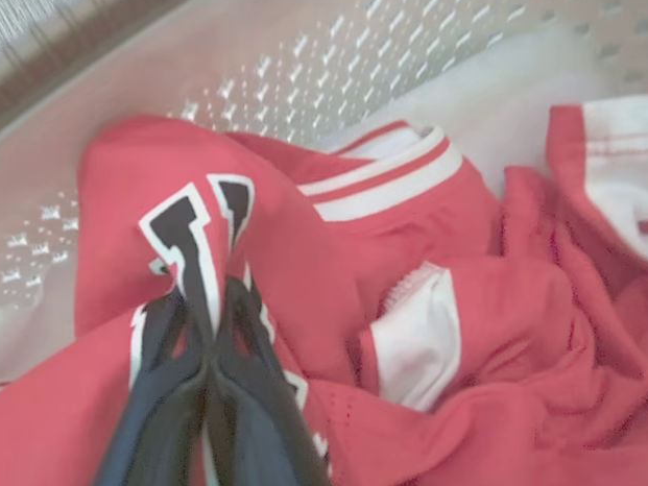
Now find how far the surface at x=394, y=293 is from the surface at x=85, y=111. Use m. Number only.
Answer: 0.102
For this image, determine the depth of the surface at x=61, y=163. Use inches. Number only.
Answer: 4.4
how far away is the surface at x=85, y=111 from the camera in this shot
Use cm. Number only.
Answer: 10.3
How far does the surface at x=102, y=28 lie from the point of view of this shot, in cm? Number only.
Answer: 9.1
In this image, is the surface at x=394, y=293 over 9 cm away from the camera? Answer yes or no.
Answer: yes
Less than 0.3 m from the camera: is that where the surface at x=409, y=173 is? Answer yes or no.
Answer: yes
